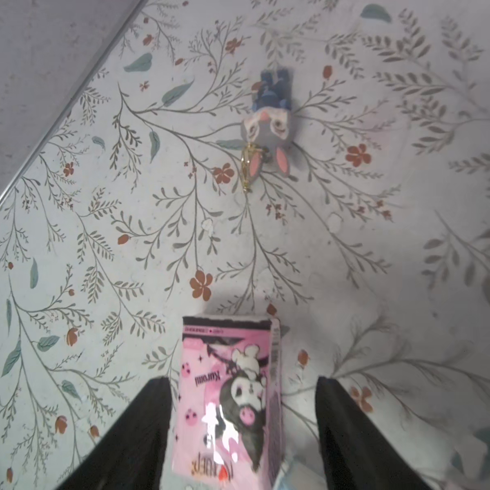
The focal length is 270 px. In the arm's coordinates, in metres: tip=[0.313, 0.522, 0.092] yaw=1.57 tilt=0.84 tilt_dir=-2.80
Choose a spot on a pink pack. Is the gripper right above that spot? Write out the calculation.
Pink pack: pixel (231, 407)
Where the gripper would land: (276, 377)
Offset right in the image ≈ -0.021 m
Offset up in the image ≈ -0.013 m
Image right, in the arm's axes = (cos(yaw), sin(yaw)) = (cos(1.57), sin(1.57)) = (0.001, 1.000)
Image up, in the arm's axes = (-sin(yaw), cos(yaw)) = (-1.000, 0.001)
Move = offset right · image right + offset up · image up = -0.021 · (0.001, 1.000) + (-0.013) · (-1.000, 0.001) = (0.013, -0.021) m
New position = tip + move = (0.313, 0.522) + (0.013, -0.021) = (0.326, 0.501) m
Length of the move = √(0.013² + (-0.021)²) = 0.025 m
Lined up (within 0.02 m)? 0.025 ≥ 0.02, so no
